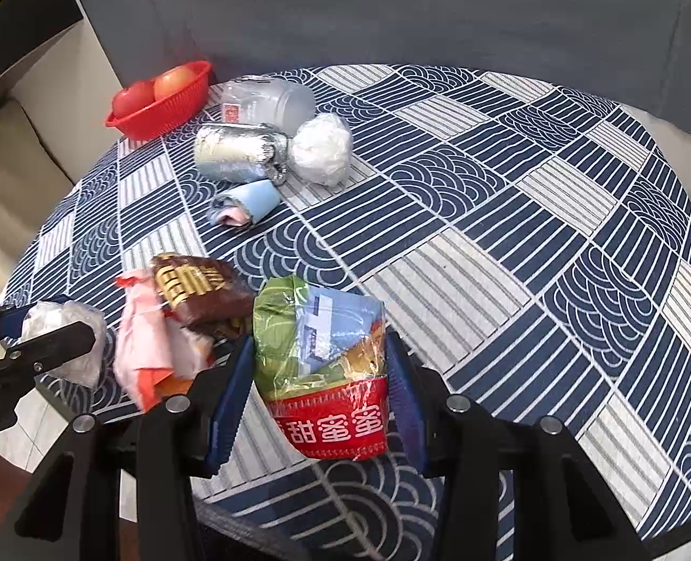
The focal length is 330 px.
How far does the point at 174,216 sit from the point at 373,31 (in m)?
0.332

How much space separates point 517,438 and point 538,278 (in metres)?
0.135

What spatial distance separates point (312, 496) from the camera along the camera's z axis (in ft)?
0.410

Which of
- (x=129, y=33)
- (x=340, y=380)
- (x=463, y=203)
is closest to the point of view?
(x=340, y=380)

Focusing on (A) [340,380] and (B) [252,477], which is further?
(B) [252,477]

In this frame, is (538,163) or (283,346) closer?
(283,346)

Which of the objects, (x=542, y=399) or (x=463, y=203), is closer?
(x=542, y=399)

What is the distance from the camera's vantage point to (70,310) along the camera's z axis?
0.135 meters

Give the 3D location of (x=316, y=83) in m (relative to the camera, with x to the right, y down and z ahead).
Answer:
(-0.034, -0.257, 0.370)

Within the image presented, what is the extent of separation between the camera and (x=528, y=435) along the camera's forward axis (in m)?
0.071

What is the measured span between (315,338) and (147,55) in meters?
0.595

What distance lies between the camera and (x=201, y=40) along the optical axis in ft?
1.197

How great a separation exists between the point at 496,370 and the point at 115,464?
16.4 cm

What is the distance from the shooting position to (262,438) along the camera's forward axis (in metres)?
0.147

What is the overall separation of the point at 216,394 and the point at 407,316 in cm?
11.9

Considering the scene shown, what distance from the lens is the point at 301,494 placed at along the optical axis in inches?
4.95

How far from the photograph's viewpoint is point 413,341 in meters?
0.168

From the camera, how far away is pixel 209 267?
0.570ft

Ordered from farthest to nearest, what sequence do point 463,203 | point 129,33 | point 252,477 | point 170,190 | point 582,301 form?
1. point 129,33
2. point 170,190
3. point 463,203
4. point 582,301
5. point 252,477

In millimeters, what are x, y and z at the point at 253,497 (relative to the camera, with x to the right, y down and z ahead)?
(-40, 103, 124)

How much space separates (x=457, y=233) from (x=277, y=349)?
5.73 inches

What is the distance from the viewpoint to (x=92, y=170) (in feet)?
1.221

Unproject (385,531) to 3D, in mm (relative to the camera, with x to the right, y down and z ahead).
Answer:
(20, 110, 111)
